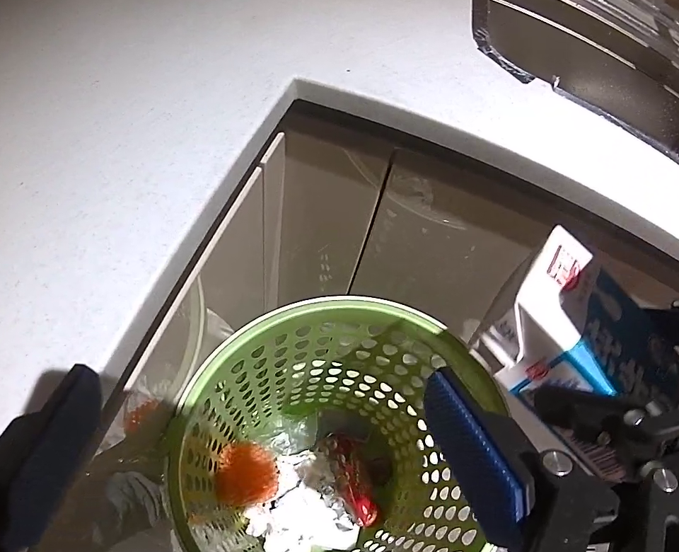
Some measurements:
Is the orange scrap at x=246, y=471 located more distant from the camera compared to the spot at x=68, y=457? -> Yes
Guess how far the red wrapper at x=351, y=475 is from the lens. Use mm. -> 481 mm
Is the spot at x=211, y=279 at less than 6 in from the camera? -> No
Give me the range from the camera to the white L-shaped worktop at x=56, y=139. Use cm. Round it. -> 20 cm
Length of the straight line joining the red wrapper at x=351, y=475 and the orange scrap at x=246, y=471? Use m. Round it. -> 0.13 m
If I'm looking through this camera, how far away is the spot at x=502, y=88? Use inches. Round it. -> 11 in
